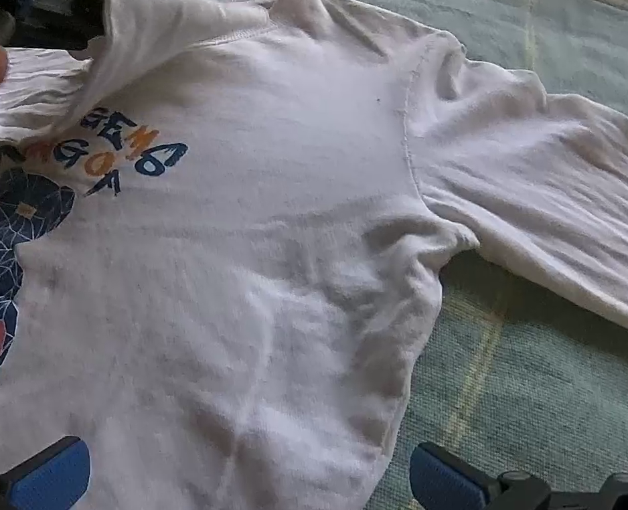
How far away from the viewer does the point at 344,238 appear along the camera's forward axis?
209mm

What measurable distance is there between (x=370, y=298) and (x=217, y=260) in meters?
0.065

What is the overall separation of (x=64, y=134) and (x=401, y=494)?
0.833 ft

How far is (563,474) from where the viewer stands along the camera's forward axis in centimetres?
15.6

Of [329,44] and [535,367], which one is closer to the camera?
[535,367]

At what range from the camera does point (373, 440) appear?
16.2 cm

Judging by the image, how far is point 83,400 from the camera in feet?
0.579

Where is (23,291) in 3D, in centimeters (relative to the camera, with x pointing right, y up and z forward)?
(-13.4, -1.4, 20.4)

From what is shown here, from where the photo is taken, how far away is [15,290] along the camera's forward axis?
0.671ft

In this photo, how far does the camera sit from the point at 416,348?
0.575 ft

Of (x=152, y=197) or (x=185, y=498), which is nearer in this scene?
(x=185, y=498)

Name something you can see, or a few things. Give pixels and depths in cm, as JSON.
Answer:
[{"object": "white shirt", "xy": [242, 244], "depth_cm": 21.0}]

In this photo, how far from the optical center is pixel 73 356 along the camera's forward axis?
0.611 ft

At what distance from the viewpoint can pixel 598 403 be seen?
0.170m

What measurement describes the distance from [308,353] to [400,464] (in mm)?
54

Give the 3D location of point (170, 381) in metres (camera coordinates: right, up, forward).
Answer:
(-0.054, -0.048, 0.180)

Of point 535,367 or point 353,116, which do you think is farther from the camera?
point 353,116

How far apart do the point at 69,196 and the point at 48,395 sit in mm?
105
